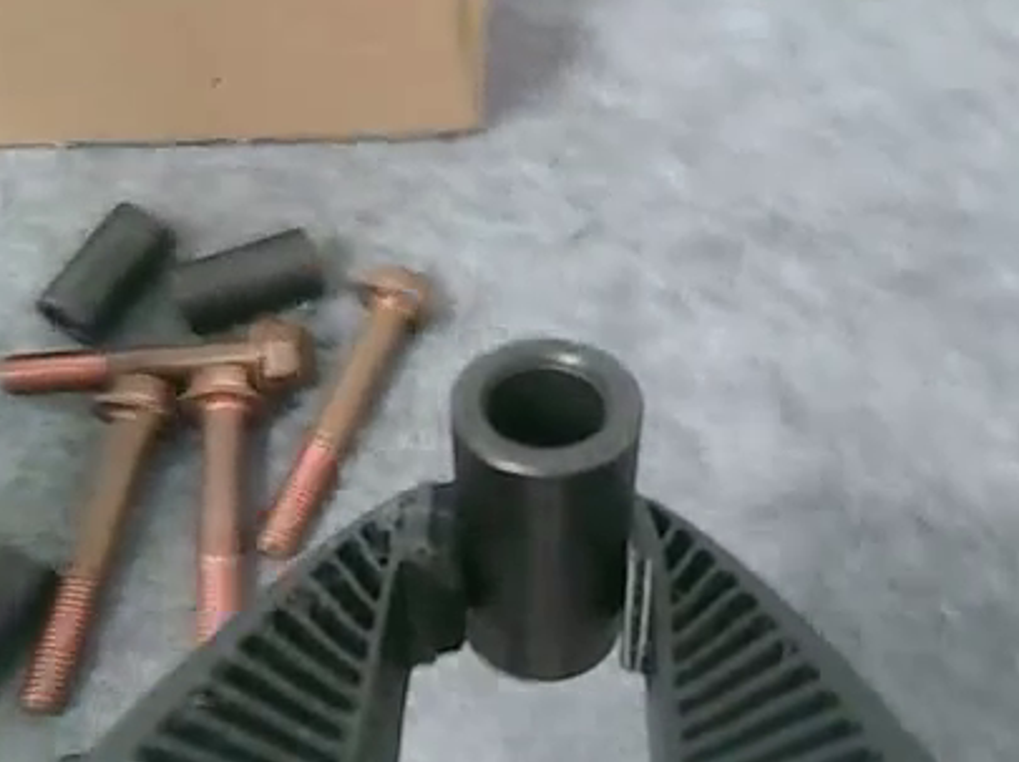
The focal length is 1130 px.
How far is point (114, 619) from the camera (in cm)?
24.5
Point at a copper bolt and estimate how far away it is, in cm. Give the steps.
Pixel: (134, 406)
Opposite edges: (25, 707), (145, 376)
Apparent size = √((145 − 25)² + (707 − 376)²) = 352 px
Actual size ≈ 7.3 cm
Depth = focal length × actual size / apparent size = 1130 × 7.3 / 352 = 23.4 cm
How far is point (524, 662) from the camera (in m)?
0.127
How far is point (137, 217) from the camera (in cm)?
28.5
